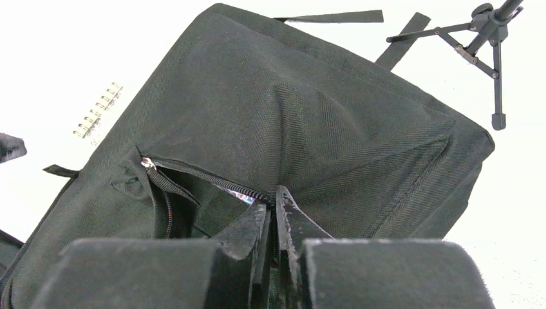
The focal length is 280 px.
What's the camera's distance to the student bag near 335,121 in inches? 7.8 inches
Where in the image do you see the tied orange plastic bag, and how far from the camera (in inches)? not visible
How far does the surface at 152,186 lie from the point of view of this shot in inches? 7.9 inches
